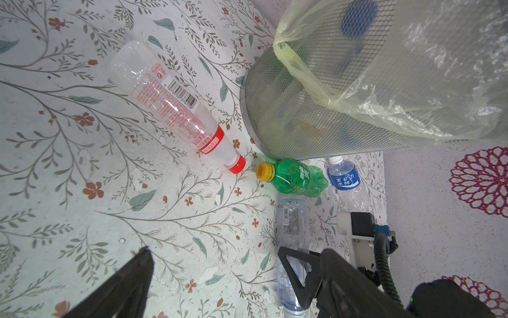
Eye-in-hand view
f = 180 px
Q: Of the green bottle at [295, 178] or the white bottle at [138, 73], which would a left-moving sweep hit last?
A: The white bottle
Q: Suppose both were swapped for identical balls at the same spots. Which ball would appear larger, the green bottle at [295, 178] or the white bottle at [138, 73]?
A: The white bottle
